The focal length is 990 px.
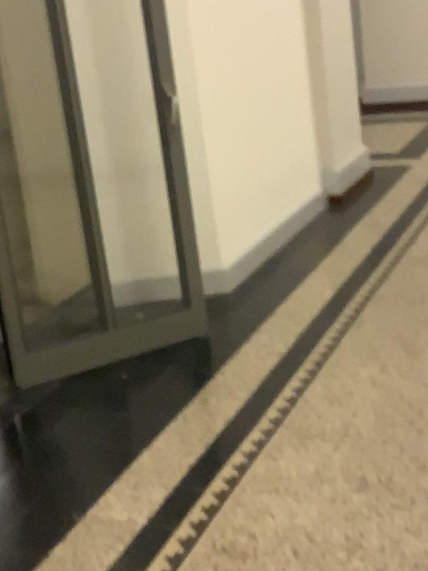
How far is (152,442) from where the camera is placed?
10.8ft

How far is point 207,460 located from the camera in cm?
315

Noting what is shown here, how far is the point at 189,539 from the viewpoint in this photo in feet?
9.02

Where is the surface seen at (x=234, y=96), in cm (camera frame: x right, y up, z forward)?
(10, 93, 484)

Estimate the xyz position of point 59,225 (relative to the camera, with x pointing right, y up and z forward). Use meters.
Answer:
(-0.71, 0.28, 4.58)

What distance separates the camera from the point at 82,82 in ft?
14.6

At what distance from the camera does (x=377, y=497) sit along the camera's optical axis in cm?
283

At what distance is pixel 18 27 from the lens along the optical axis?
14.3 feet

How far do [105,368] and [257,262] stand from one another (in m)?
1.24

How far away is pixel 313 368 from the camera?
370cm

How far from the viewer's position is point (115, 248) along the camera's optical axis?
4.48 m

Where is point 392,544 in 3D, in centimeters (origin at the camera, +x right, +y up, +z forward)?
(46, -66, 261)

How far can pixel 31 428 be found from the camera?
3518 mm

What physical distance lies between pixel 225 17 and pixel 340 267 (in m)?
1.32
